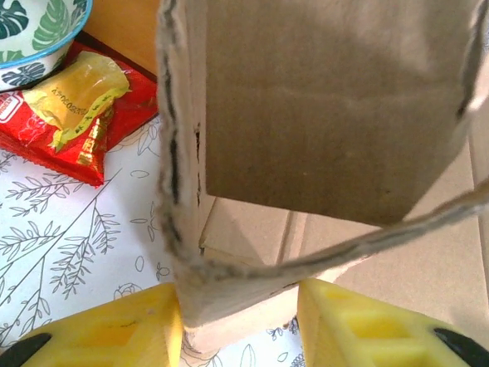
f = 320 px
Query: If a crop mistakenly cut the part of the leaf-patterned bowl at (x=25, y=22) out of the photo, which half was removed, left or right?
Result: Left
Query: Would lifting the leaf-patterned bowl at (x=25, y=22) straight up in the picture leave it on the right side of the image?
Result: No
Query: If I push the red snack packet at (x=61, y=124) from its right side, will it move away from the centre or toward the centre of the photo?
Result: Away from the centre
